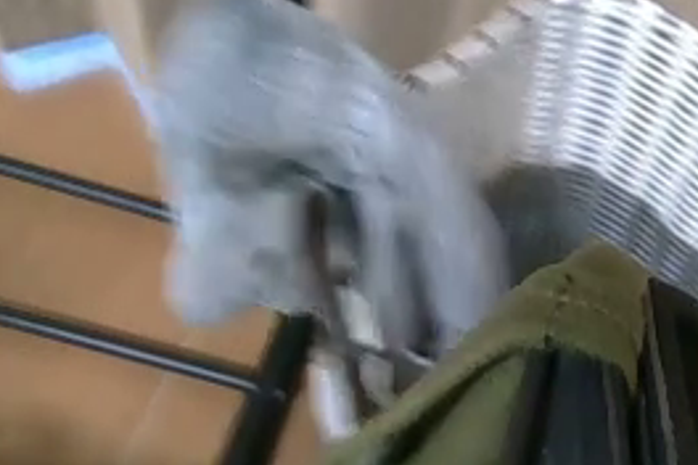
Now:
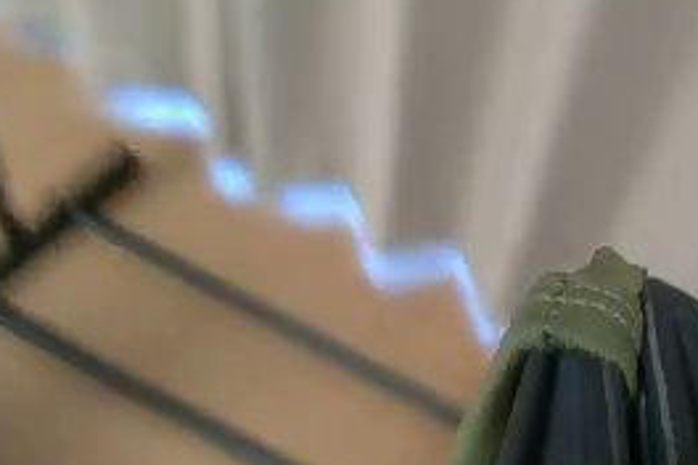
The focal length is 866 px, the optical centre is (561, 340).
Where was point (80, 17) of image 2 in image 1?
out of view
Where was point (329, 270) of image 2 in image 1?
out of view
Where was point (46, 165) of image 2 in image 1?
out of view
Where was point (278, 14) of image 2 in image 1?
out of view
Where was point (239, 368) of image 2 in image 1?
out of view
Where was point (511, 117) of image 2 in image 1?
out of view
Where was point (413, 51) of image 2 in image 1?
out of view
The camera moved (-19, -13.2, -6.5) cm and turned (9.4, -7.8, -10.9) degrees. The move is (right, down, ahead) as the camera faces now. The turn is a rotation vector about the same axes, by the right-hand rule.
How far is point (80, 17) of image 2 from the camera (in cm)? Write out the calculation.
Match in image 1: out of view, so can't triangulate
Depth by eye: about 92.6 cm
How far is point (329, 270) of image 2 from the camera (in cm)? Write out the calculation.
Match in image 1: out of view, so can't triangulate
Depth by eye: about 102.1 cm
